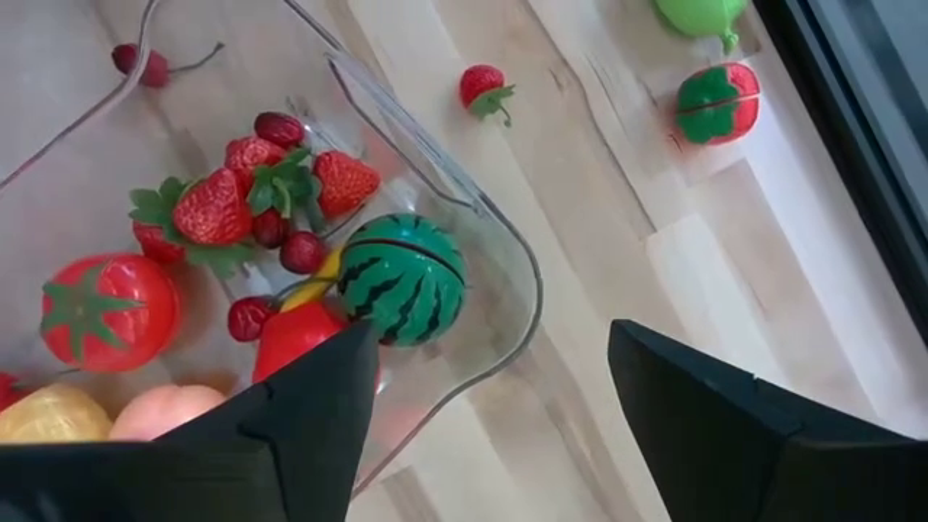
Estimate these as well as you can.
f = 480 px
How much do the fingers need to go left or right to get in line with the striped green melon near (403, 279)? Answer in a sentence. The off-center distance of the striped green melon near (403, 279) from the gripper centerline is 35 mm to the left.
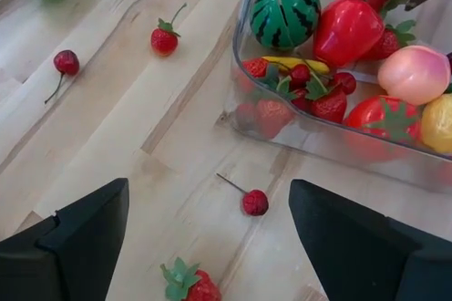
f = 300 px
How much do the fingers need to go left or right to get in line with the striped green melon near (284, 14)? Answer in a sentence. The off-center distance of the striped green melon near (284, 14) from the gripper centerline is 76 mm to the right.
